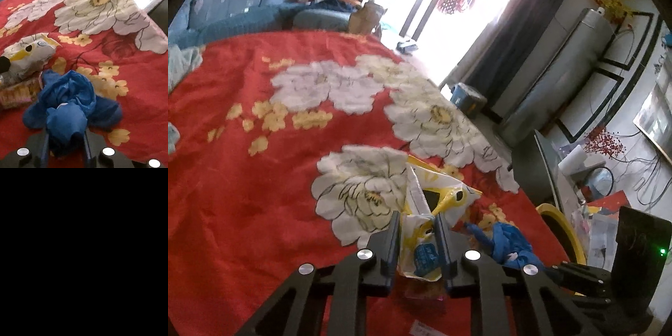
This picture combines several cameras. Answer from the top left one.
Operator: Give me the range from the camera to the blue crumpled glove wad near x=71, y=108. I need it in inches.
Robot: 4.1
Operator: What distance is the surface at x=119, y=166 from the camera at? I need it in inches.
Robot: 2.6
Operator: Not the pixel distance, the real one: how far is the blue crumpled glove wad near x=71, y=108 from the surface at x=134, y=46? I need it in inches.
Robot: 4.4
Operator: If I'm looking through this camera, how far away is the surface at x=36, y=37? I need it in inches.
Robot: 9.0
